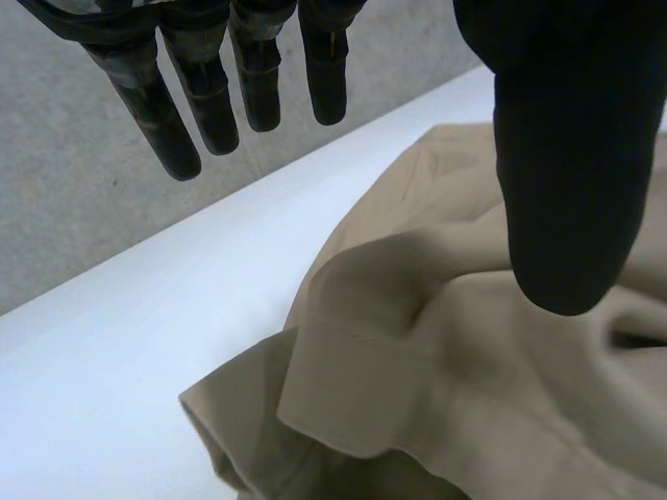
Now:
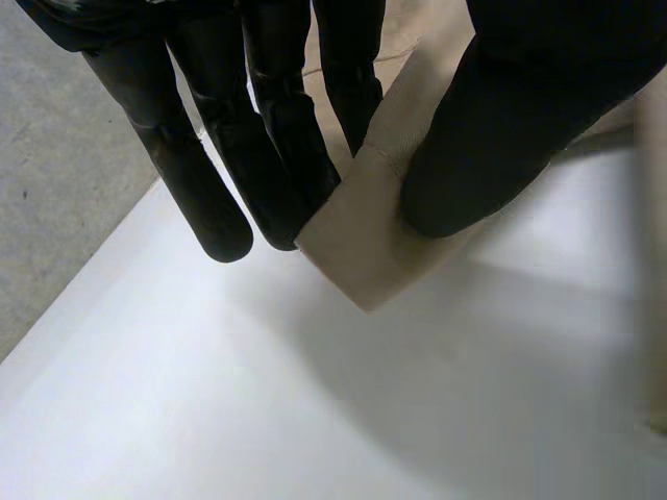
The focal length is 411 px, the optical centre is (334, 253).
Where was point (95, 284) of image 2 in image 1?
[132, 268]
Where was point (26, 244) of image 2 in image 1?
[100, 217]
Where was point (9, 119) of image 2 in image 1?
[129, 130]
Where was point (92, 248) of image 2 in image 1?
[142, 236]
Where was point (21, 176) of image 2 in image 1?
[118, 170]
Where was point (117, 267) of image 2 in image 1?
[152, 263]
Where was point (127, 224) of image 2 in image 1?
[174, 231]
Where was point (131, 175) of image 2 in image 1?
[194, 195]
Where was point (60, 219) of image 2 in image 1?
[130, 208]
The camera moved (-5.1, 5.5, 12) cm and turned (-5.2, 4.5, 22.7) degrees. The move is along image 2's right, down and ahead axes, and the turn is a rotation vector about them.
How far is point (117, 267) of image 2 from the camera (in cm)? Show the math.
Same point in image 1: (152, 263)
Lens distortion: small
Without the rotation = (152, 263) rotated by (5.2, -4.5, -22.7) degrees = (125, 305)
Disparity in y = 305 - 267 = 38 px
Pixels from centre = 305 - 253 = 52 px
Depth = (focal length * move down - pixels from centre * move ahead) / disparity = (411 * 5.5 - 52 * 12) / 38 = (2260.5 - 624) / 38 = 1636.5 / 38 = 43.1 cm
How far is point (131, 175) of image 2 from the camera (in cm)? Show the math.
Same point in image 1: (194, 195)
Lens distortion: small
Without the rotation = (194, 195) rotated by (5.2, -4.5, -22.7) degrees = (136, 223)
Disparity in y = 223 - 175 = 48 px
Pixels from centre = 223 - 253 = -30 px
Depth = (focal length * move down - pixels from centre * move ahead) / disparity = (411 * 5.5 - (-30) * 12) / 48 = (2260.5 - (-360)) / 48 = 2620.5 / 48 = 54.6 cm
